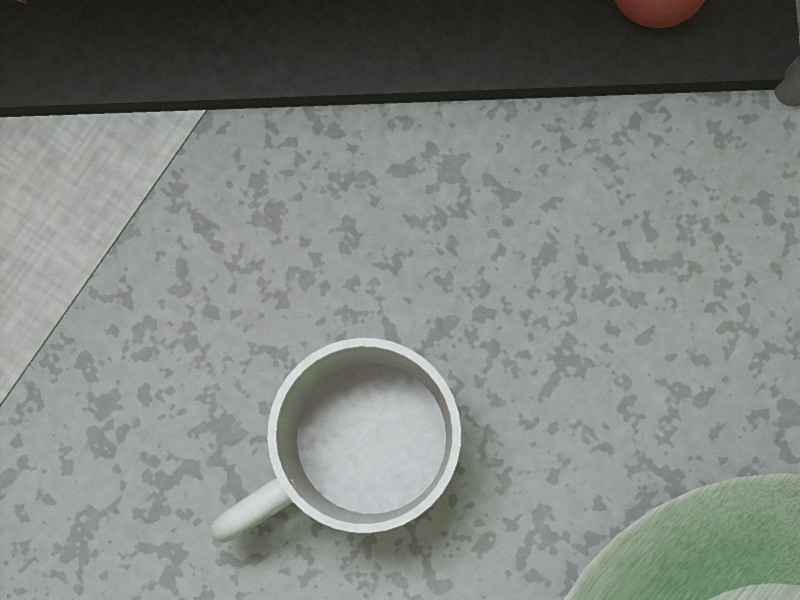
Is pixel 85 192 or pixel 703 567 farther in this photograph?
pixel 85 192

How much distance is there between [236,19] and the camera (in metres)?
0.487

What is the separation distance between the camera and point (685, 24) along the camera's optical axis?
485 mm

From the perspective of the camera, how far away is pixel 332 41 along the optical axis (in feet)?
1.592

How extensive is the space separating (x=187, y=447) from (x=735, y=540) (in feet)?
0.776

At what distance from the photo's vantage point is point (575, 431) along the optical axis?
18.74 inches

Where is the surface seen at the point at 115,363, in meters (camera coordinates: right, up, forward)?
(-0.125, -0.028, 0.482)

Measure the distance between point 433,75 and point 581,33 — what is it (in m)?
0.068

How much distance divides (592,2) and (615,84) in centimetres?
3.9

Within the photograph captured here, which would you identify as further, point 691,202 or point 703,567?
point 691,202

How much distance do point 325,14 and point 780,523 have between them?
0.294 meters

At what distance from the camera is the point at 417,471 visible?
470mm

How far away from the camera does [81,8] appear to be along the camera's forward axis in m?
0.489

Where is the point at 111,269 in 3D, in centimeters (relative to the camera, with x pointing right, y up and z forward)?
(-12.9, 1.4, 48.8)

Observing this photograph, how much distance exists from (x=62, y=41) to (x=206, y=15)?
65 mm

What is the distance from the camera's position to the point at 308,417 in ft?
1.555

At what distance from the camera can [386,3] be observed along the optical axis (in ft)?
1.600

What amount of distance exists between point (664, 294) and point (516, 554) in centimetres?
13.1

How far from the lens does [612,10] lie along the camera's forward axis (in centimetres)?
48.6

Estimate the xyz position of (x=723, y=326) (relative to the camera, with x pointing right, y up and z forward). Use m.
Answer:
(0.143, -0.012, 0.482)
